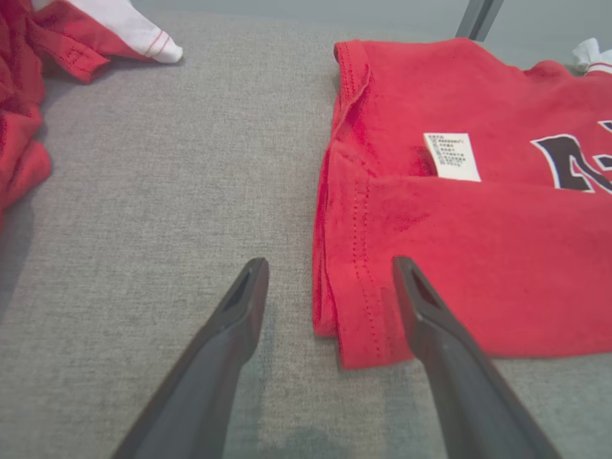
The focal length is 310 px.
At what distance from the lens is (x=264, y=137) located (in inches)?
7.21

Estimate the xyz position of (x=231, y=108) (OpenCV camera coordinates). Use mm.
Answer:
(-45, -74, 197)

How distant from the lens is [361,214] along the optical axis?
0.129 meters

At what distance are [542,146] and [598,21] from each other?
0.670 meters

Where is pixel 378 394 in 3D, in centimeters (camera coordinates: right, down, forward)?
(2.7, 6.1, 11.6)

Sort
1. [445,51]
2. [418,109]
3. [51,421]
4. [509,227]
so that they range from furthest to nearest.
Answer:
1. [445,51]
2. [418,109]
3. [509,227]
4. [51,421]

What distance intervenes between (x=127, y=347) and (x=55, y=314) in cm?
3.3

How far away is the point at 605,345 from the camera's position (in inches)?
4.78

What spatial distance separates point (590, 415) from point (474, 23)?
2.234 feet

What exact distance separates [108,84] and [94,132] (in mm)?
49

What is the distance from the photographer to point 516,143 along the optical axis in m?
0.178

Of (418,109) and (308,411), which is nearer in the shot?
(308,411)

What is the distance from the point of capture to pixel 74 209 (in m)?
0.153

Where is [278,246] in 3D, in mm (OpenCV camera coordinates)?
(-12, 8, 144)

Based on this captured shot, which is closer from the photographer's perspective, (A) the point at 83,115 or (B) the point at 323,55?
(A) the point at 83,115

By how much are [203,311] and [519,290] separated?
13.1 cm

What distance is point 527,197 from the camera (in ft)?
0.462

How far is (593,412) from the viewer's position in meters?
0.115

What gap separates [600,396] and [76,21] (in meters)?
0.338

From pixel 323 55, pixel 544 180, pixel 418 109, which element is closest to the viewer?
pixel 544 180

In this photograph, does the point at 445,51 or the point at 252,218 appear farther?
the point at 445,51

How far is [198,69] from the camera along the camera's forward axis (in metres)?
0.224

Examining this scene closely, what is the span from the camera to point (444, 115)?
0.188m
